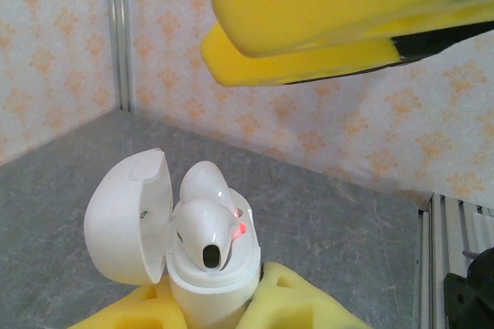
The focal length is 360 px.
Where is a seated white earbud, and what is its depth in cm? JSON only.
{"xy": [206, 226], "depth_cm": 7.1}
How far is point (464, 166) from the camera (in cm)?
62.3
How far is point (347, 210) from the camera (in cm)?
60.9
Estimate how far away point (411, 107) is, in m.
0.622
